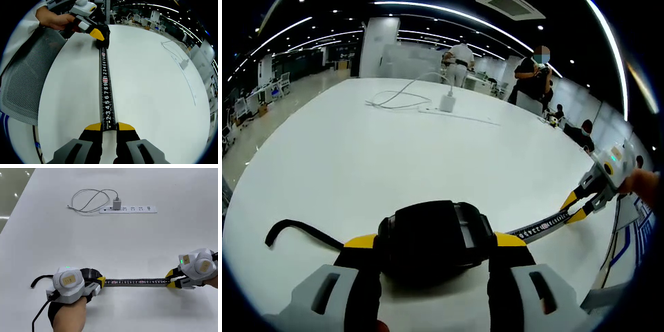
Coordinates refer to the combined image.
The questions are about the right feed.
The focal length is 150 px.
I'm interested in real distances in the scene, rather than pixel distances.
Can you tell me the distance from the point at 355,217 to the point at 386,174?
0.081 meters

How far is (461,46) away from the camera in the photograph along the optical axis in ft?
6.346

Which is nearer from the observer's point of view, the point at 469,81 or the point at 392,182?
the point at 392,182

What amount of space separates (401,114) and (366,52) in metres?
4.595

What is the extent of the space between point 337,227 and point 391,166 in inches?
4.82

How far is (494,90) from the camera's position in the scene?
14.349ft

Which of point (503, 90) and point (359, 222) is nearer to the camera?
point (359, 222)

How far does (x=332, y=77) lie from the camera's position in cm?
299.4

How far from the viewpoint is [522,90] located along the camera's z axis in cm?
117.3

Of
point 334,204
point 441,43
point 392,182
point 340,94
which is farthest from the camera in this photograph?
point 441,43

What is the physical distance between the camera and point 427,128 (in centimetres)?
33.6

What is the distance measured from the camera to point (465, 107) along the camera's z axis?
548mm

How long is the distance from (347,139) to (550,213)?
0.421m

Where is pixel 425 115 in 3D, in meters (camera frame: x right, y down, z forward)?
(-0.039, -0.152, 0.396)

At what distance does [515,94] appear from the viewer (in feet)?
3.930

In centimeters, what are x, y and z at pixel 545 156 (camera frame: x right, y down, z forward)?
(36.2, -4.1, 40.4)

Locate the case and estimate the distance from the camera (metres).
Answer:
(431, 237), 0.073 metres

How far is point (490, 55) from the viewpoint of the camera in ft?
15.804
